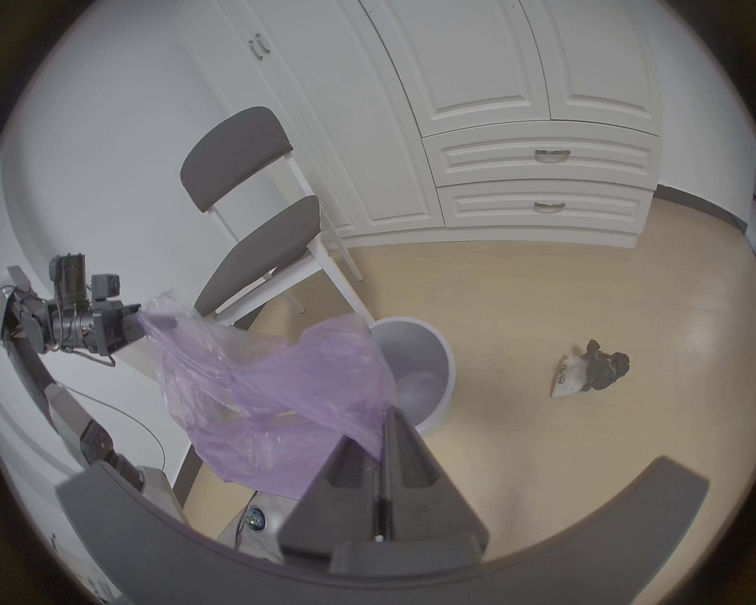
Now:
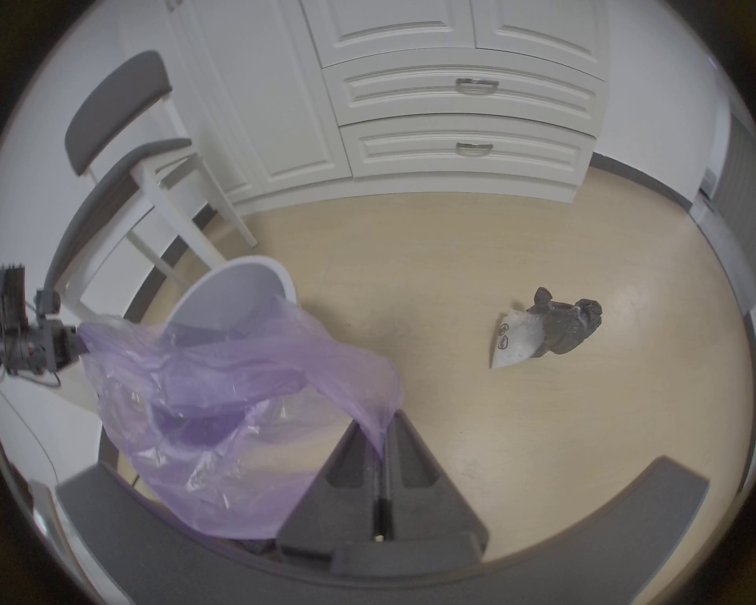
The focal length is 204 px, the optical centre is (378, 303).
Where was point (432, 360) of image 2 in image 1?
[509, 387]
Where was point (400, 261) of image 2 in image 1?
[488, 307]
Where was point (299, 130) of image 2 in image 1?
[401, 187]
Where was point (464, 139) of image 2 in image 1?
[541, 199]
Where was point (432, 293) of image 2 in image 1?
[512, 336]
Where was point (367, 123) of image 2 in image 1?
[460, 186]
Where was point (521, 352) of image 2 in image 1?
[573, 386]
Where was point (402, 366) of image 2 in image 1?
[488, 389]
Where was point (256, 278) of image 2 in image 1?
[409, 329]
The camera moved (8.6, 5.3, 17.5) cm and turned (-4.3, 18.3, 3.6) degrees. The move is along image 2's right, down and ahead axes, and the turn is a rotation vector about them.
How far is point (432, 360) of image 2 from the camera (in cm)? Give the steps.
Same point in image 1: (509, 387)
Lens distortion: too large to triangulate
Estimated depth ≈ 35.2 cm
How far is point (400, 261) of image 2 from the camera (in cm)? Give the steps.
Same point in image 1: (488, 307)
Lens distortion: too large to triangulate
Estimated depth ≈ 49.5 cm
